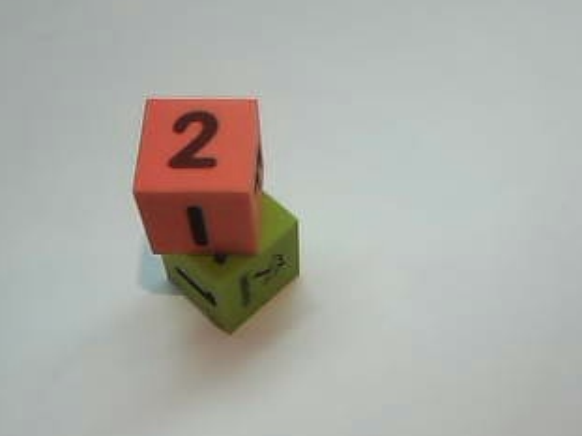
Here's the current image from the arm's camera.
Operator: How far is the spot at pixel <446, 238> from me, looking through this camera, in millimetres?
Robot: 461mm
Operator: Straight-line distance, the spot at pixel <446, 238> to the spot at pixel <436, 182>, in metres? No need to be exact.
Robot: 0.04m
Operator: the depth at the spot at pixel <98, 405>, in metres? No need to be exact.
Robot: 0.41m
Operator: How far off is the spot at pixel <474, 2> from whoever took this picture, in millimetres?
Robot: 561mm
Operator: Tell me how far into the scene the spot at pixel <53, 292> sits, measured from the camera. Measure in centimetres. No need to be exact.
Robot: 45cm
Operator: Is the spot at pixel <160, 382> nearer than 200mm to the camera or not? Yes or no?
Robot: no
